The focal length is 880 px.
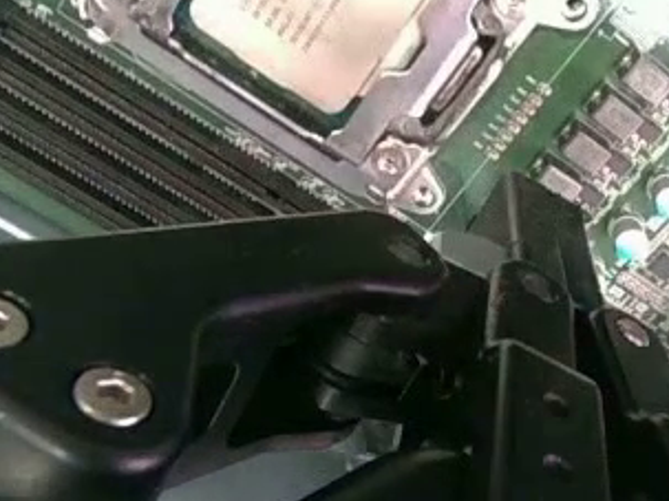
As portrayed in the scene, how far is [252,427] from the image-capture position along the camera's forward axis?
0.339 ft

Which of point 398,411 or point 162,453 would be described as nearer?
point 162,453

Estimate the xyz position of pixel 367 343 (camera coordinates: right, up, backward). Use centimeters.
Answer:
(0.4, -1.1, -10.7)

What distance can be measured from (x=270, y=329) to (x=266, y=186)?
0.124 meters

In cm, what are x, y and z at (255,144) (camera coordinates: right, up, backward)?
(-1.8, 2.5, -21.3)

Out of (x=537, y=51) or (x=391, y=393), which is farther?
(x=537, y=51)

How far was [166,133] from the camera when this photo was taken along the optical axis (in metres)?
0.214

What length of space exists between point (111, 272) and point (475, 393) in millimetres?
40

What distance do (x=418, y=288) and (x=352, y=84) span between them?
9.5 cm

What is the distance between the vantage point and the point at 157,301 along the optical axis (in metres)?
0.086

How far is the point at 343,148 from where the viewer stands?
20.5 cm

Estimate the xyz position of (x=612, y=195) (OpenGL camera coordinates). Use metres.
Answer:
(0.067, 0.013, -0.203)

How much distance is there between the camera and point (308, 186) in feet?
0.709

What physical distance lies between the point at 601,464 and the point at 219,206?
0.152 metres

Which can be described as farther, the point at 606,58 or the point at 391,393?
the point at 606,58

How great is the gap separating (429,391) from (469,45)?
3.81 inches

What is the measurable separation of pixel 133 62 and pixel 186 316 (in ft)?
0.444

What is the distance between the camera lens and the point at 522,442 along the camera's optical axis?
81 mm

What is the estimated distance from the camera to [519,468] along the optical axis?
0.254ft

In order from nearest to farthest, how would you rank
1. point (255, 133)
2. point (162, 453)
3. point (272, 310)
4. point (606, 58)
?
point (162, 453)
point (272, 310)
point (606, 58)
point (255, 133)

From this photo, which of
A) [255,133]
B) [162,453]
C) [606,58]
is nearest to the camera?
[162,453]

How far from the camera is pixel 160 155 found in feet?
0.711

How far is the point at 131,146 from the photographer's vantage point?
218 mm
